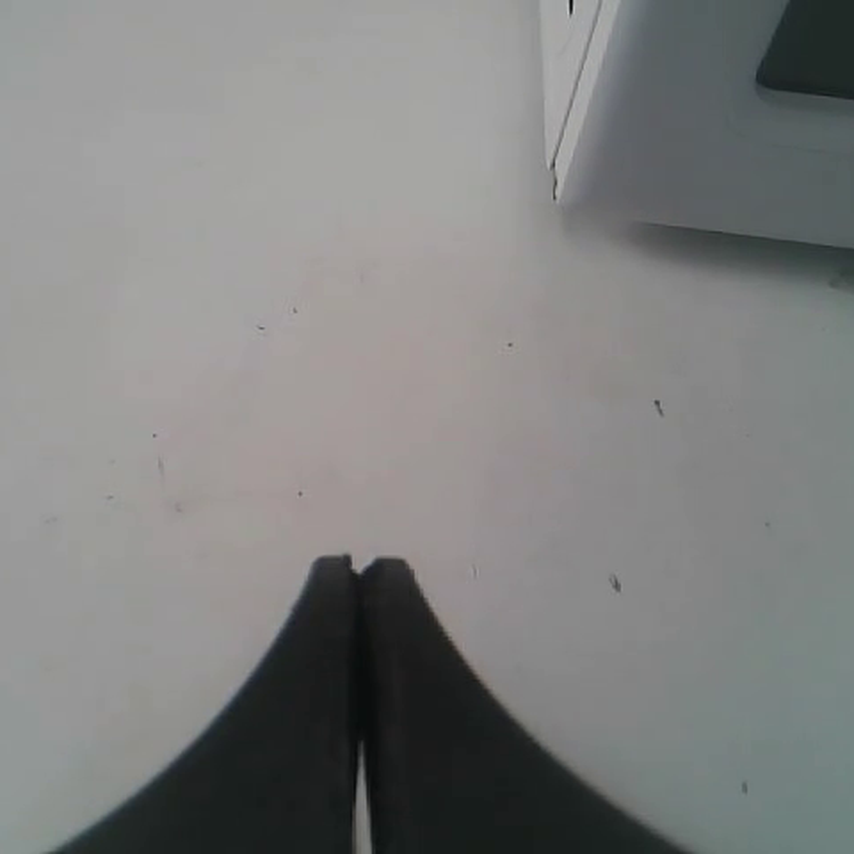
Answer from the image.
vertical offset, wrist-cam image, gripper line to the microwave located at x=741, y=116
Options: 52mm up | 52mm down
-> 52mm up
Which way should I jog the tool to line it up with the microwave, left or right?
Options: right | left
-> right
how far is the microwave in front of gripper along the direction its pointing
Options: 227mm | 162mm
-> 227mm
